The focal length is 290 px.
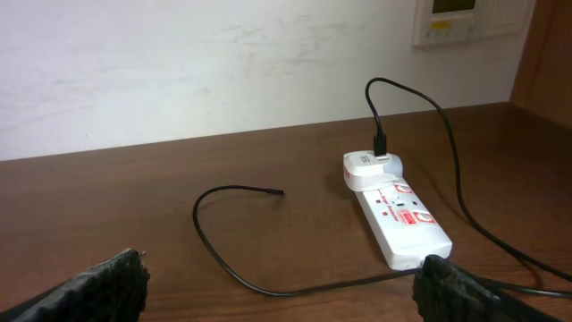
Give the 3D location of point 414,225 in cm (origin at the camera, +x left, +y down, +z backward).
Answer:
(-13.8, 6.9, -30.4)

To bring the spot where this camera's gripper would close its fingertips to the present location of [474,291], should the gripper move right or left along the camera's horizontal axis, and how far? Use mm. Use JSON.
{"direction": "right", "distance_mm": 46}

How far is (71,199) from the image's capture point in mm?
459

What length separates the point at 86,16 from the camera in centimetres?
50.3

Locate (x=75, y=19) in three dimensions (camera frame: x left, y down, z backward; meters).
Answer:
(0.365, -0.248, -0.504)

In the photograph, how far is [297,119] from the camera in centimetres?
62.7

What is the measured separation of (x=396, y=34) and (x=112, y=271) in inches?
24.14

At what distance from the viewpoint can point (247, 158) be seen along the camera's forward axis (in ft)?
1.717

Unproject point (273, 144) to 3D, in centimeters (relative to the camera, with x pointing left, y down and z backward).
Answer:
(1.8, -3.1, -56.5)

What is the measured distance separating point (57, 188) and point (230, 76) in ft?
1.192

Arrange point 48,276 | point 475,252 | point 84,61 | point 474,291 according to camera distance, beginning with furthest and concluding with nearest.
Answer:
point 84,61, point 48,276, point 475,252, point 474,291

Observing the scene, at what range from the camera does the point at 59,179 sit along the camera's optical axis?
522 mm

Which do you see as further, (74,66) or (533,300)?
(74,66)

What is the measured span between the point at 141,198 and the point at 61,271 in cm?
14.0

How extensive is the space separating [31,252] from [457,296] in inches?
18.47

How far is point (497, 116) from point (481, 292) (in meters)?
0.662

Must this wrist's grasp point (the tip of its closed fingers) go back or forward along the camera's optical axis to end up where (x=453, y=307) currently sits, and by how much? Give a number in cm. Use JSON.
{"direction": "back", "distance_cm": 1.8}

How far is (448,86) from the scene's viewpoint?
61.9cm

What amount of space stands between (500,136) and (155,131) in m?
0.667

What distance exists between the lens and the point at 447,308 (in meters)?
0.080

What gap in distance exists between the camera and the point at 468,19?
0.541 metres

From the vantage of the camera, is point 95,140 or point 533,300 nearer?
point 533,300

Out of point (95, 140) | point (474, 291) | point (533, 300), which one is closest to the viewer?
point (474, 291)

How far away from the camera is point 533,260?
28.5 centimetres

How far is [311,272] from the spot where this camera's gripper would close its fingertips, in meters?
0.220

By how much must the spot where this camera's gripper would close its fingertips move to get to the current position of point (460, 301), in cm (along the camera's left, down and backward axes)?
(-4.6, 0.1, 2.1)
